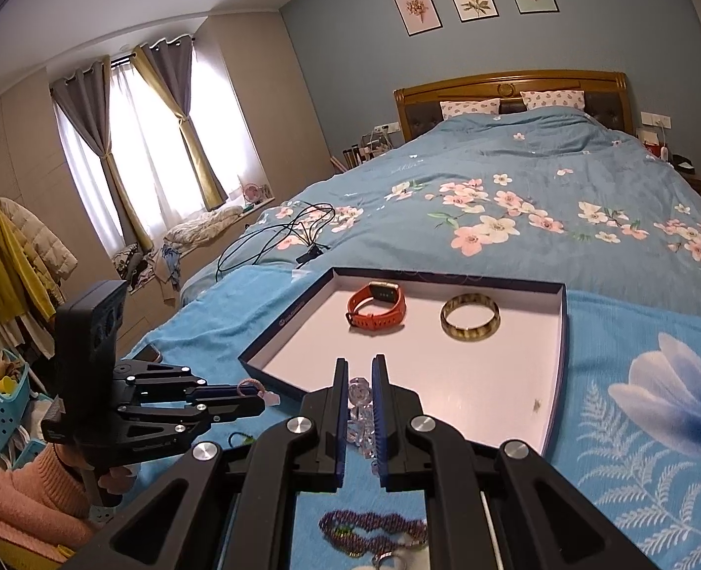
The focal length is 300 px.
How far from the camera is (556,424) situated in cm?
16.9

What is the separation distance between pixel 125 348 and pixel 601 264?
2379 mm

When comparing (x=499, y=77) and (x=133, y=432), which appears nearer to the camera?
(x=133, y=432)

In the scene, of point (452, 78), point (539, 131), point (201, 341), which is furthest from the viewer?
point (452, 78)

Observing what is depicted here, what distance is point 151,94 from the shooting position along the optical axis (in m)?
1.776

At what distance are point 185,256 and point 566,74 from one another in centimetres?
293.3

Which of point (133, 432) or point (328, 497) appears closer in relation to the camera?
point (133, 432)

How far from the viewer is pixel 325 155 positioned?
9.510 ft

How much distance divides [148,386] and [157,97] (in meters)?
2.764

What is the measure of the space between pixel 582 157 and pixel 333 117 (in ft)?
7.676

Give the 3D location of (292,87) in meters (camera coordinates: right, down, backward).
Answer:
(-0.565, -1.894, -2.431)

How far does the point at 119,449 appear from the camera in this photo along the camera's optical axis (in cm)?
11.9

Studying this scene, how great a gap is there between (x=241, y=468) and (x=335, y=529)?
0.503 ft

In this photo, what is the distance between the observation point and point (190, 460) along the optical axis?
57mm

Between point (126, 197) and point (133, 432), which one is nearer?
point (133, 432)

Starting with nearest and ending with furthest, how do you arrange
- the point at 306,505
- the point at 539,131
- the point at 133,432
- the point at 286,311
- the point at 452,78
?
the point at 133,432
the point at 306,505
the point at 286,311
the point at 539,131
the point at 452,78

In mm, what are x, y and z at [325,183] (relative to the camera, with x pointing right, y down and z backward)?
(-120, -483, -1389)

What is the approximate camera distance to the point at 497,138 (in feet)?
4.185

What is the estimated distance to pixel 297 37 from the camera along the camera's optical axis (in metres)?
2.217

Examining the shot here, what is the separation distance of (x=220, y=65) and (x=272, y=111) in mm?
671

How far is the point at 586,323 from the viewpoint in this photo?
0.224 metres

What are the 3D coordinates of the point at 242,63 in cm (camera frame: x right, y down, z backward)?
(-94.6, -192.5, -199.4)

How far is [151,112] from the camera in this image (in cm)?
183.4
